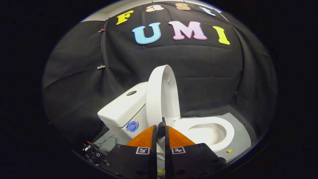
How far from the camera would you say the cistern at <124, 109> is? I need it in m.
0.234 metres.
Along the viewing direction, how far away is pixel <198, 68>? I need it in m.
0.747 metres.
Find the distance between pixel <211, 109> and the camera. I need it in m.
0.968 metres.
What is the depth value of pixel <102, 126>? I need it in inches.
38.1 inches.
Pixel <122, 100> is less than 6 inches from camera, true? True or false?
False.
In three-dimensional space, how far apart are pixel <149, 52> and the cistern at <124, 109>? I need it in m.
0.730 metres.
